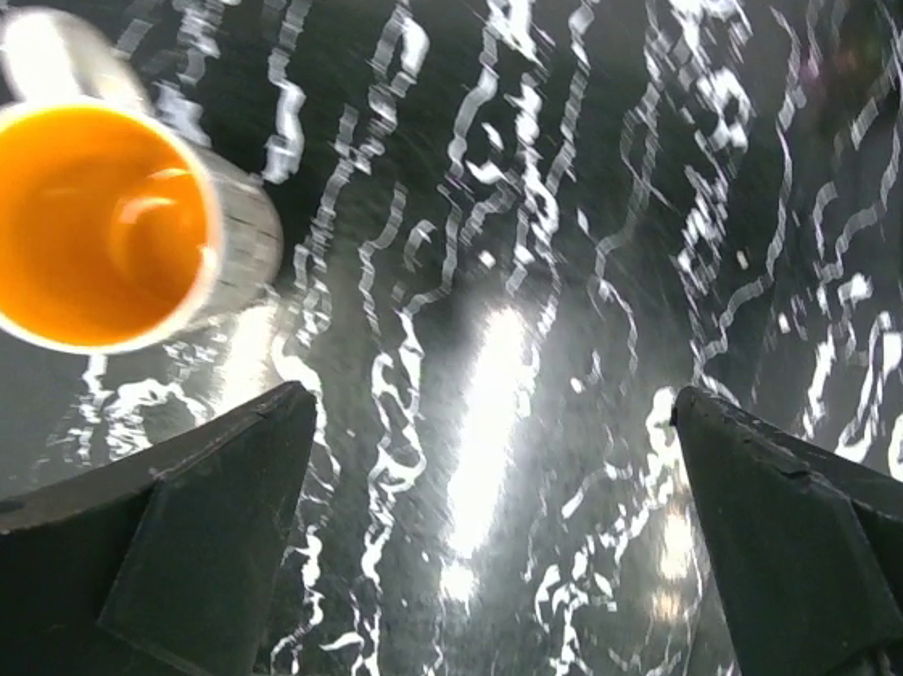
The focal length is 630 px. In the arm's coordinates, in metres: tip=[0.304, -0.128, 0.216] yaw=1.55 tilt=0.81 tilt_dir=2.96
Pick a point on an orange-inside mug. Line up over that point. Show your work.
Orange-inside mug: pixel (102, 224)
Where the gripper would land: (438, 327)
Error right in the image: about -0.161 m
Error up in the image: about 0.052 m
Image right, in the arm's axes = (cos(yaw), sin(yaw)) = (cos(1.55), sin(1.55)) = (0.021, 1.000)
Image up, in the arm's axes = (-sin(yaw), cos(yaw)) = (-1.000, 0.021)
Move = error right * image right + error up * image up = -0.161 * (0.021, 1.000) + 0.052 * (-1.000, 0.021) = (-0.055, -0.160) m
New position = tip + move = (0.304, -0.128) + (-0.055, -0.160) = (0.249, -0.288) m
Distance to move = sqrt((-0.055)^2 + (-0.160)^2) = 0.169 m
Already lined up (within 0.02 m)? 0.169 >= 0.02, so no
